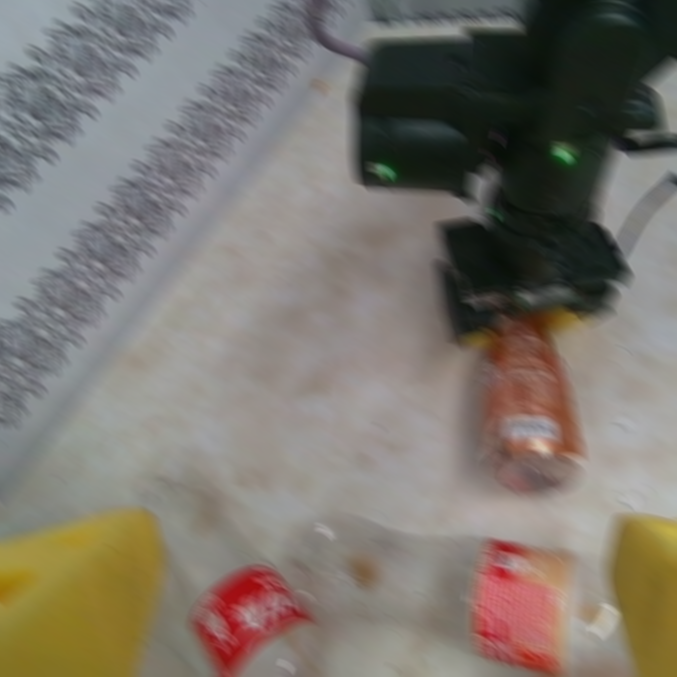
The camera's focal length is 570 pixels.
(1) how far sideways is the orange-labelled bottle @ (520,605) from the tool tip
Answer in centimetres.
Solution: right: 6.9
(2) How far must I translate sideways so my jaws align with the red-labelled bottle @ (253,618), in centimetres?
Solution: left: 7.7
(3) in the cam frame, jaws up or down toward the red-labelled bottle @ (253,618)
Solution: down
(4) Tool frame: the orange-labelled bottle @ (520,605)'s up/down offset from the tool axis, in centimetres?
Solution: down: 17.4
